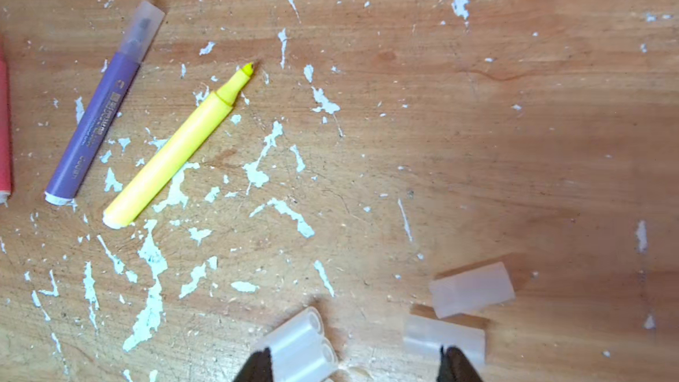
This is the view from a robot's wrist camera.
Suppose the image is cut down the middle and the two halves trade places. Would the purple pen at (121,73) then sit in the right-hand half?
Yes
After spinning the image a full circle, would the purple pen at (121,73) lie right or left of centre?
Left
